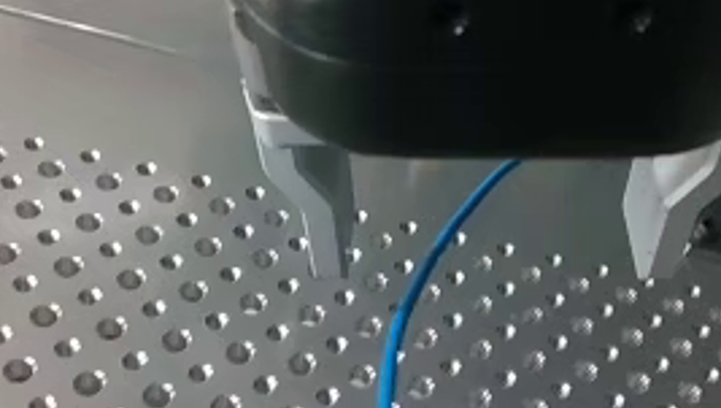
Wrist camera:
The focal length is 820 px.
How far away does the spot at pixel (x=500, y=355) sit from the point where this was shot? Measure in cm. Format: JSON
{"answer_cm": 29}
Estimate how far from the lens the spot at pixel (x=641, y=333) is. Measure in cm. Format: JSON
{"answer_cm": 30}
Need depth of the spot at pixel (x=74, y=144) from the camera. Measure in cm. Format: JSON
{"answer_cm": 32}
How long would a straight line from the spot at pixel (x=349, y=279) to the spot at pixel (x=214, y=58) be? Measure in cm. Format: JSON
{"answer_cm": 13}
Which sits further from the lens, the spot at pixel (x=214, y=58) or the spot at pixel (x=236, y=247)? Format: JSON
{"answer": "spot at pixel (x=214, y=58)"}
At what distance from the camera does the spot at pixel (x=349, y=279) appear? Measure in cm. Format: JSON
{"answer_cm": 30}
